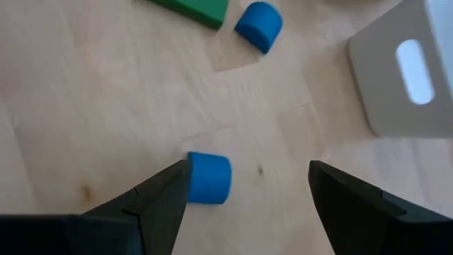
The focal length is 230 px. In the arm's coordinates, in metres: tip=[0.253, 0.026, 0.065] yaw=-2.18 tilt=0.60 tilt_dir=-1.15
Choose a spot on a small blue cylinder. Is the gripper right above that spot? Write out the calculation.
Small blue cylinder: pixel (210, 178)
Spot straight below the gripper: (216, 165)
Error right in the image ≈ -0.005 m
Error up in the image ≈ -0.008 m
Image right, in the arm's axes = (cos(yaw), sin(yaw)) = (cos(-2.18), sin(-2.18)) = (-0.572, -0.820)
Image up, in the arm's axes = (-sin(yaw), cos(yaw)) = (0.820, -0.572)
Move = error right * image right + error up * image up = -0.005 * (-0.572, -0.820) + (-0.008) * (0.820, -0.572) = (-0.004, 0.009) m
New position = tip + move = (0.253, 0.026) + (-0.004, 0.009) = (0.249, 0.035) m
Distance to move = sqrt((-0.004)^2 + 0.009^2) = 0.010 m
Lined up (within 0.02 m)? 0.010 < 0.02, so yes
